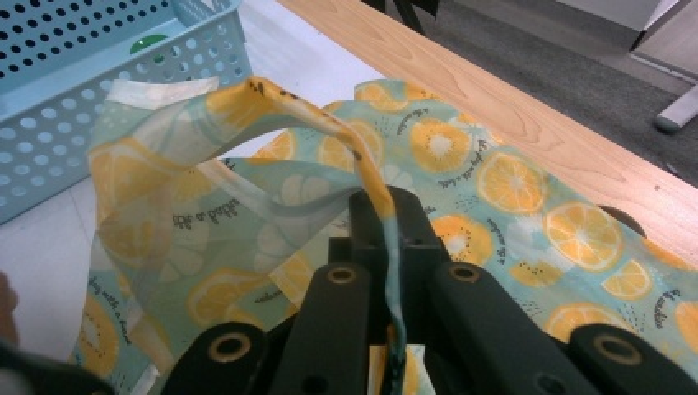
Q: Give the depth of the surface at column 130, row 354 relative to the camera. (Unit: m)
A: 0.187
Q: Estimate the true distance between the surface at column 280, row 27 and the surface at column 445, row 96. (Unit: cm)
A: 21.6
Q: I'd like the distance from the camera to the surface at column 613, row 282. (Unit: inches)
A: 8.8
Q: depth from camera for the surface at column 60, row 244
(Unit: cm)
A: 28.2
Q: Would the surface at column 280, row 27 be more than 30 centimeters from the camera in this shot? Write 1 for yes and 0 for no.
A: 1
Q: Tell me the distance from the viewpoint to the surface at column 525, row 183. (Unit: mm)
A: 259
